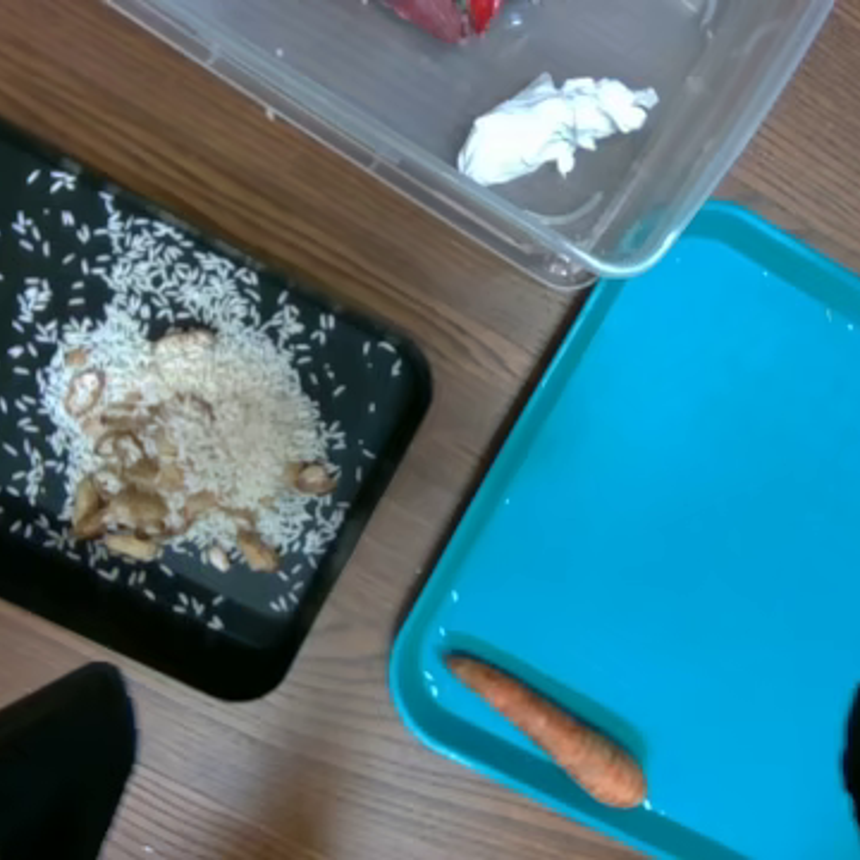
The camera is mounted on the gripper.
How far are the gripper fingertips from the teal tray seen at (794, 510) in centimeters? 33.6
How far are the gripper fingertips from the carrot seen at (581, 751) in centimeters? 31.7
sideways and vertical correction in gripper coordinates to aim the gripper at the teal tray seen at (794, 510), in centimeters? right 15.4, then down 13.6
